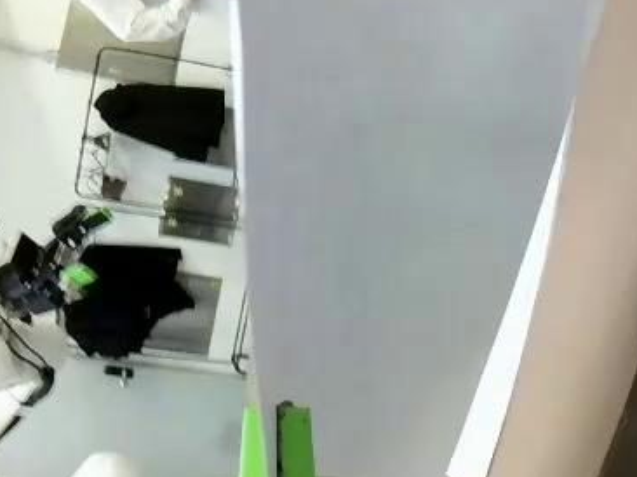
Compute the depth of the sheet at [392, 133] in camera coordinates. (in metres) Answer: It's roughly 0.143 m from the lens.
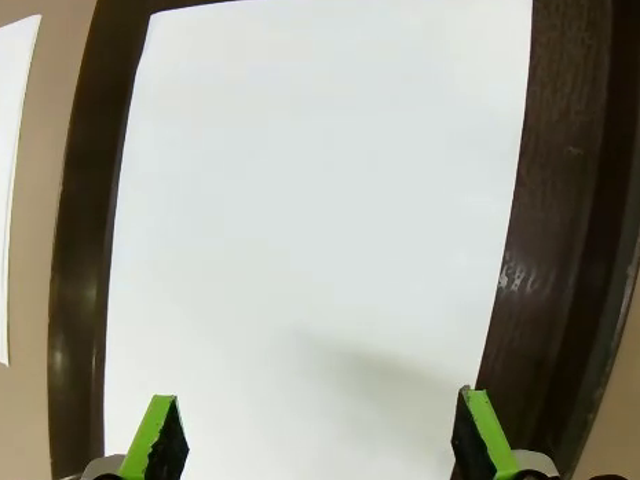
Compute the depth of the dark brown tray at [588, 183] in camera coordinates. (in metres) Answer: It's roughly 0.161 m from the lens.
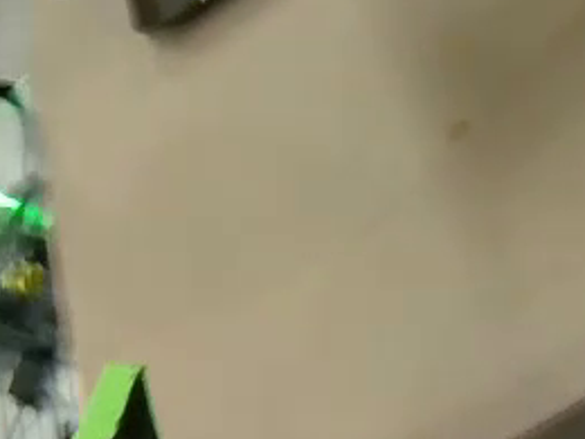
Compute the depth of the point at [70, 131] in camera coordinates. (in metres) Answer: It's roughly 0.748 m from the lens.
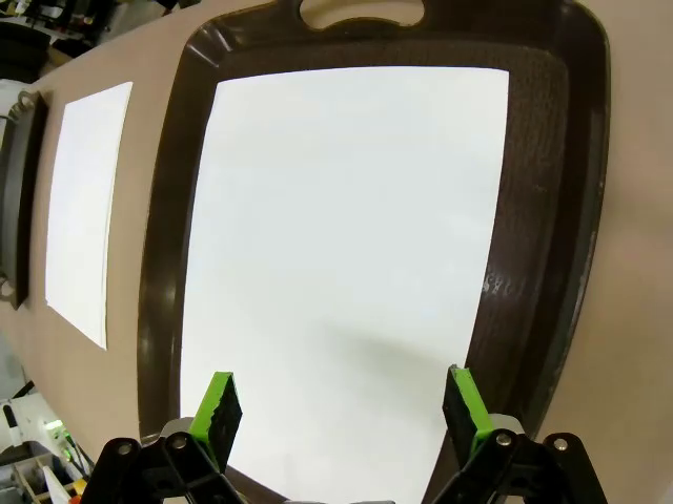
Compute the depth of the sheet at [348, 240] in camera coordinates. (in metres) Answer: It's roughly 0.212 m from the lens.
